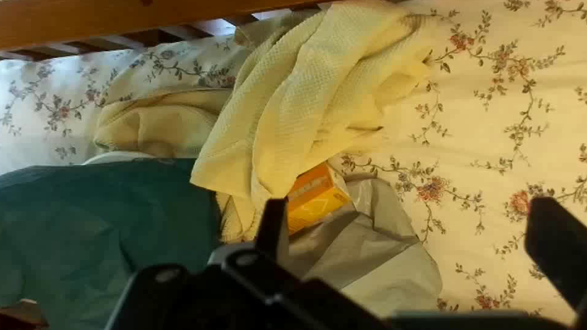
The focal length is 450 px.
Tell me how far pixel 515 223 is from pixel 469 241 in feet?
0.207

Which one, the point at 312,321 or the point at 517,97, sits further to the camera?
the point at 517,97

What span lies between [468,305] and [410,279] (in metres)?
0.151

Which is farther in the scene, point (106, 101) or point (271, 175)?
point (106, 101)

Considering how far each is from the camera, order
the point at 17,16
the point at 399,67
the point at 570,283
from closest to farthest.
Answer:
1. the point at 570,283
2. the point at 399,67
3. the point at 17,16

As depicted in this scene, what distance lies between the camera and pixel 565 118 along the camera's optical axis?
535mm

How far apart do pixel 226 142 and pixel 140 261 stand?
163mm

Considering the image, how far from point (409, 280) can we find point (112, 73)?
0.647 m

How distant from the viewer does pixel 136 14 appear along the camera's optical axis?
0.630 metres

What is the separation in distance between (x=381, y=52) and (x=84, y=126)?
1.996 feet

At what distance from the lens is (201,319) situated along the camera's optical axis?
11.4cm

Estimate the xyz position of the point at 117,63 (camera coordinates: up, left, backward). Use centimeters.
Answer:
(18.7, 32.1, -84.4)

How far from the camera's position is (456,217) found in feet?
1.934

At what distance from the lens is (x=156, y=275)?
10.9 centimetres

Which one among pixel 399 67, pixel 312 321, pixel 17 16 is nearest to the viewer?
pixel 312 321

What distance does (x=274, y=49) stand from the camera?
0.532m

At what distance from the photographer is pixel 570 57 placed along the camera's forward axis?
0.527 meters

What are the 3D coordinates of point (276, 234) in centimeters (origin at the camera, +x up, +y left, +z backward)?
(-2.0, 0.5, -13.1)

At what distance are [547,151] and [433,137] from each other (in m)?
0.142

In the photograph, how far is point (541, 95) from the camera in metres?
0.542

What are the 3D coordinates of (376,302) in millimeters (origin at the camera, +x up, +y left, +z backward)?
(-148, -89, -474)

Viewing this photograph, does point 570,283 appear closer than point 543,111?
Yes

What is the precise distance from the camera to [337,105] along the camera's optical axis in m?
0.491
